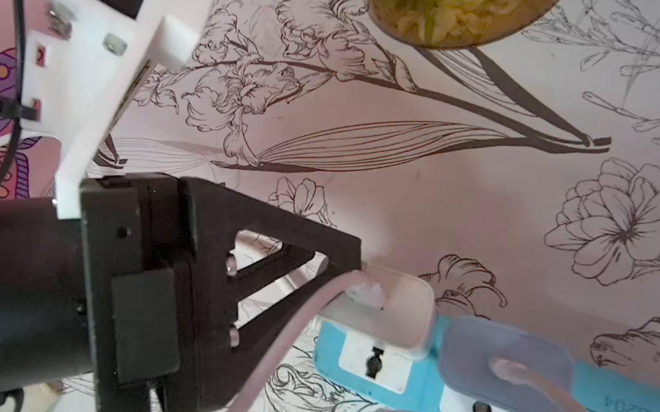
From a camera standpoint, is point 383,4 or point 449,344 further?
point 383,4

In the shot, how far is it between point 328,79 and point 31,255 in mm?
251

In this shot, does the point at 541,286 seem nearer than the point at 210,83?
Yes

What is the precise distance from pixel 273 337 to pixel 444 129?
0.191 metres

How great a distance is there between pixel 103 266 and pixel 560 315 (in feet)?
0.730

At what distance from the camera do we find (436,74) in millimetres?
302

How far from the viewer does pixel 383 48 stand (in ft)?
1.050

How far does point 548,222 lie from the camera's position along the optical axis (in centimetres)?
25.2

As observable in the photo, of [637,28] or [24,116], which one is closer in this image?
[24,116]

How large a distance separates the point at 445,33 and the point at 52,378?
0.924 ft

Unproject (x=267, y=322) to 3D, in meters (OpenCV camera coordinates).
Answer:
(-0.022, 0.038, 0.144)

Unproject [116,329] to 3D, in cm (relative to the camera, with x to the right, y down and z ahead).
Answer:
(-5.3, 2.8, 9.7)

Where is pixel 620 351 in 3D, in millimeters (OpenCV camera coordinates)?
(135, 65, 225)

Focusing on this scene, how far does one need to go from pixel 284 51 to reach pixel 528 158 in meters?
0.190

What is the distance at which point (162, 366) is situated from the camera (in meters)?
0.103

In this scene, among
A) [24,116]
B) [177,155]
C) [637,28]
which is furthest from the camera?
[177,155]

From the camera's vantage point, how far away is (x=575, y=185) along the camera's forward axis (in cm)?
25.6

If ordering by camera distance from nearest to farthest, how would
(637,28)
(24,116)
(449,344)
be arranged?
(24,116) < (449,344) < (637,28)

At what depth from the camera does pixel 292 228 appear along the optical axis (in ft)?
0.469

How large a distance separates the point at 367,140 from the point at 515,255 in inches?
4.37

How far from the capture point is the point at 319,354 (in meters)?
0.224

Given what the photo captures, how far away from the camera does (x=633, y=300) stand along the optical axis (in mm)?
232

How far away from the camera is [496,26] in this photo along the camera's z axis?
0.954 ft
